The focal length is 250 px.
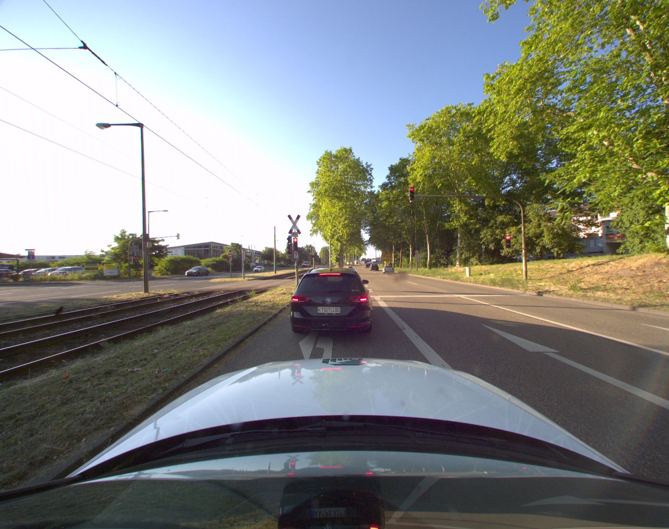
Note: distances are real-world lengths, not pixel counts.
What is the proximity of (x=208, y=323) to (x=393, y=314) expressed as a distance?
16.6 feet

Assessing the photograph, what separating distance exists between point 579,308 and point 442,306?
4094 mm

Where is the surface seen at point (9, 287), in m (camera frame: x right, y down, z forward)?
(-31.85, 2.36, 24.17)

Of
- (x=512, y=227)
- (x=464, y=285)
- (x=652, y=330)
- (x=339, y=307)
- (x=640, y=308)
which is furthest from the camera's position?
(x=512, y=227)

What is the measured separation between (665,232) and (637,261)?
5.09ft

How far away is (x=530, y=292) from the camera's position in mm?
12245

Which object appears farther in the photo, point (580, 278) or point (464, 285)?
point (464, 285)

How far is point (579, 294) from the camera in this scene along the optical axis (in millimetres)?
10058

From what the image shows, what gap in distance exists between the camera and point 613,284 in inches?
433

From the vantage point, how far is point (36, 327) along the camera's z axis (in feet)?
24.5

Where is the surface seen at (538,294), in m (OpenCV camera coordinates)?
(9.32, 1.47, 11.71)

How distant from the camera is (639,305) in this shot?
787 cm

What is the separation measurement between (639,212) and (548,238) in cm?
711

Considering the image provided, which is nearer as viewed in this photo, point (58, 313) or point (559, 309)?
point (559, 309)

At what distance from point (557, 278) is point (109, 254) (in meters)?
50.8

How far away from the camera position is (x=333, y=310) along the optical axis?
16.0ft

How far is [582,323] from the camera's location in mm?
6110

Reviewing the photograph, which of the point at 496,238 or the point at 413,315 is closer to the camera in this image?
the point at 413,315

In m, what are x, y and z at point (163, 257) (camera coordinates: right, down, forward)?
(-29.52, -0.91, 42.05)

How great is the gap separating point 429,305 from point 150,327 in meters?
8.40

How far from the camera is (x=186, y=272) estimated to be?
161ft

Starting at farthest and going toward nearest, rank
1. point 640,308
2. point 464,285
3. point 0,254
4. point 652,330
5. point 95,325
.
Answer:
point 0,254 > point 464,285 > point 640,308 > point 95,325 > point 652,330

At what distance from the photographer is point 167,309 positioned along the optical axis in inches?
358
